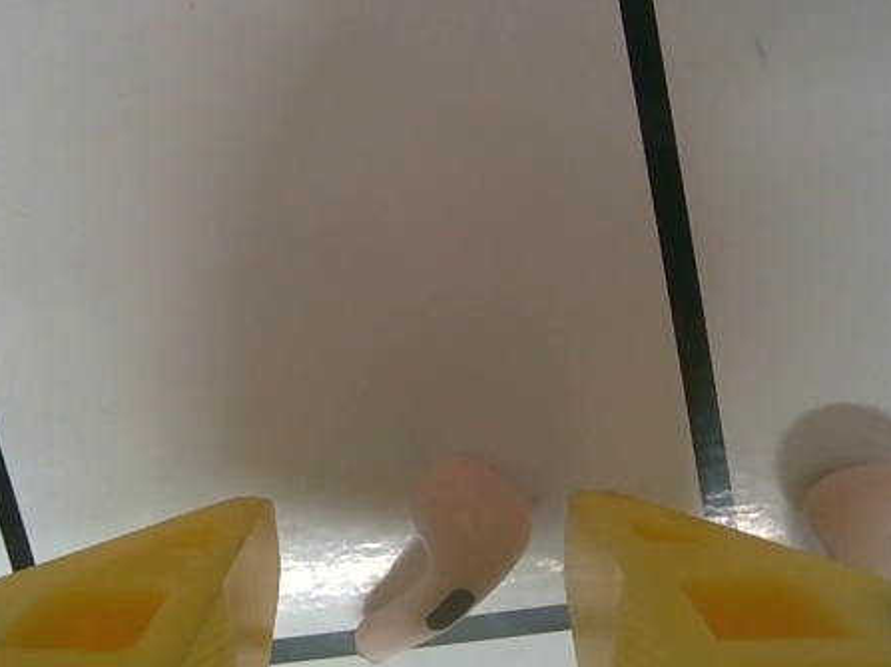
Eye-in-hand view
How far off are the gripper fingertips from the pink earbud @ 455,546?
Answer: About 0.4 inches.
